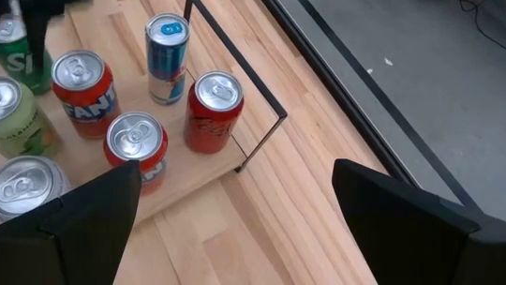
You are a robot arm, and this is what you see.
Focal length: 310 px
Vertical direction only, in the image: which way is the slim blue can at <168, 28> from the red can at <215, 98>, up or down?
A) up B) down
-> A
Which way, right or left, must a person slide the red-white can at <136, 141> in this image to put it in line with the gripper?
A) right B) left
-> A
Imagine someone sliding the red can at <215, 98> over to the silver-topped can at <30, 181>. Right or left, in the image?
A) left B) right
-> A
